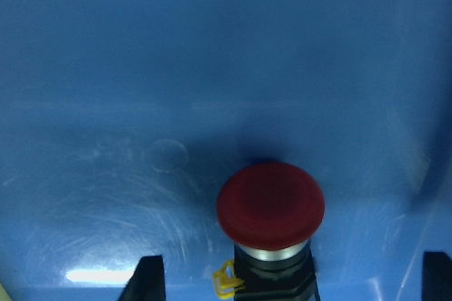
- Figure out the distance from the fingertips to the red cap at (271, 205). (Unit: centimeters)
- 2.8 cm
